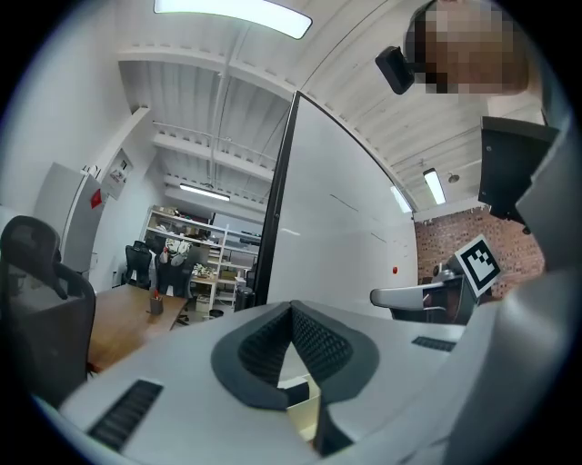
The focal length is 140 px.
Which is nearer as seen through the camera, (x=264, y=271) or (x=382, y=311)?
(x=264, y=271)

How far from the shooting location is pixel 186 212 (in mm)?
4785

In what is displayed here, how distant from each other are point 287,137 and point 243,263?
215.88 inches

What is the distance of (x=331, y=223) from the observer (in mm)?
339

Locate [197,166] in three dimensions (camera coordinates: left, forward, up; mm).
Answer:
(2435, 2904, 1648)

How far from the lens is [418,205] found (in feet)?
10.713

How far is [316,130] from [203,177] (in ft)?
13.666

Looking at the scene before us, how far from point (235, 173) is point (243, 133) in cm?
135.7

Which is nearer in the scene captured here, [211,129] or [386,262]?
[386,262]

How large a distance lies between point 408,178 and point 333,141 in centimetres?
338.8

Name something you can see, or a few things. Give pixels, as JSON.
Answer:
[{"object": "box", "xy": [305, 414]}]

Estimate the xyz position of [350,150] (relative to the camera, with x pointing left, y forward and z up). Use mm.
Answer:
(-241, 503, 339)

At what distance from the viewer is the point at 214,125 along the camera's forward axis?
1.595 meters

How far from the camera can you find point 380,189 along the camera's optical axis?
616 mm

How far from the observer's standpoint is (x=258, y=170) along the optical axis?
282.6 centimetres

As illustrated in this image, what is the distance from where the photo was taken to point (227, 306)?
3.182 m

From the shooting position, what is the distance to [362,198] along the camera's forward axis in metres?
0.466

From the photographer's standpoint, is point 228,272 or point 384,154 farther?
point 228,272
